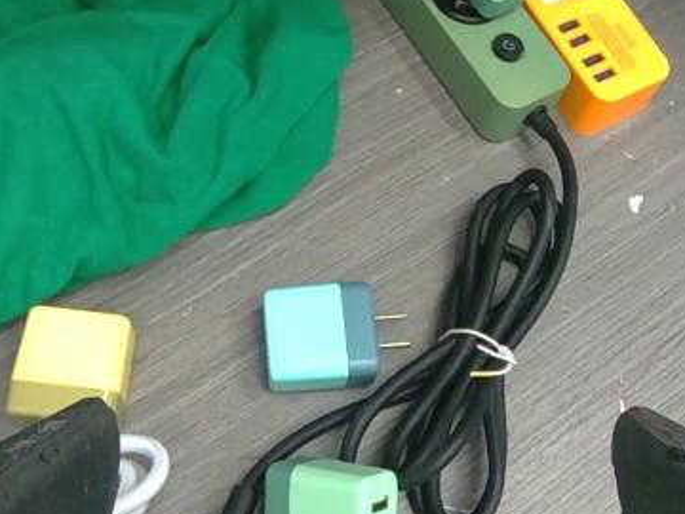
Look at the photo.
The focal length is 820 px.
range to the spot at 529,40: 402 mm
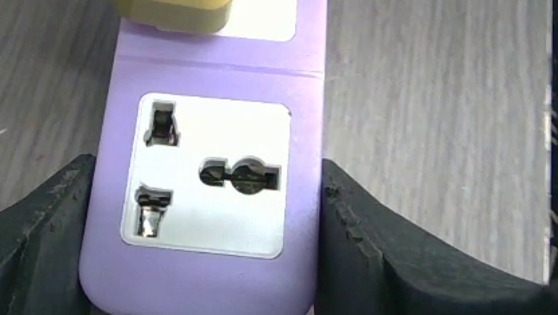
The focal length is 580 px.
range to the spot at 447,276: 79 mm
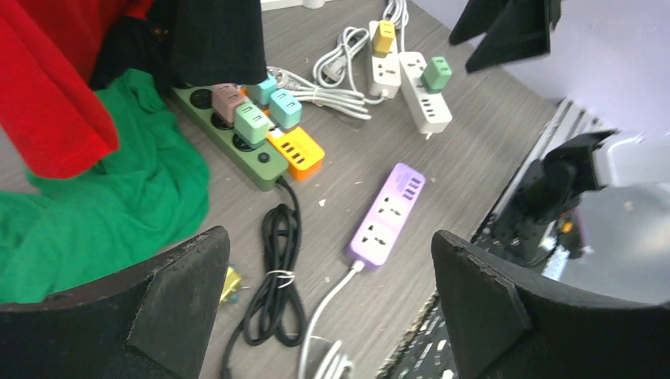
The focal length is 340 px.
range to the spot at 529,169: 586 mm
